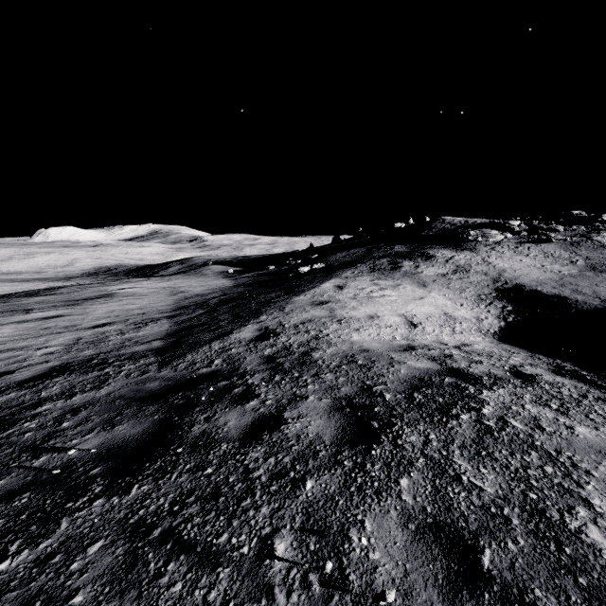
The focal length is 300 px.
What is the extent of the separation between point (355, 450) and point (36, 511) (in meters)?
2.57

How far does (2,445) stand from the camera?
3.33 m

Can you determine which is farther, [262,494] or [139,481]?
[139,481]

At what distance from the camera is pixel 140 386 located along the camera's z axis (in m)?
4.73

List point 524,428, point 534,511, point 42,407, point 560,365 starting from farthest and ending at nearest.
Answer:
point 560,365 → point 42,407 → point 524,428 → point 534,511

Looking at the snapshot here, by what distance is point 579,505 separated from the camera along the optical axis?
6.64ft

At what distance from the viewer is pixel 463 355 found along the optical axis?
19.3ft

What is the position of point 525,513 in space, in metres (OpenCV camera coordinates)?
(1.46, 1.38, 1.99)

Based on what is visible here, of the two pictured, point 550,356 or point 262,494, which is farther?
point 550,356

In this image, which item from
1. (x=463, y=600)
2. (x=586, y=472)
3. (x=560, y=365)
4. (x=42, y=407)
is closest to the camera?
(x=463, y=600)

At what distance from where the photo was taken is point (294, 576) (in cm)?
169

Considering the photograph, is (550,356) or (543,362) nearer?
(543,362)

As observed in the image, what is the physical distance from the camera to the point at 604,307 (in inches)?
399

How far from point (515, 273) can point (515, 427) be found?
15498 mm

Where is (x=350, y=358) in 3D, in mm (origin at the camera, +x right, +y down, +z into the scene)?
(841, 975, 5332)

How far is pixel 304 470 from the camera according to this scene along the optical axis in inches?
100

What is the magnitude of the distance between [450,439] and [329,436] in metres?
1.13

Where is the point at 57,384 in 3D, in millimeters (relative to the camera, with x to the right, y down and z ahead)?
(-4090, 1363, 5043)

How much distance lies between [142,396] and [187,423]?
1.33 m

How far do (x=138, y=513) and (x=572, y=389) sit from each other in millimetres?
5333

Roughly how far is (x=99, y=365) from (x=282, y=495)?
5.25 metres

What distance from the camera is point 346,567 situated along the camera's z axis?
5.63 feet

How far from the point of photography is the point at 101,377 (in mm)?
5270
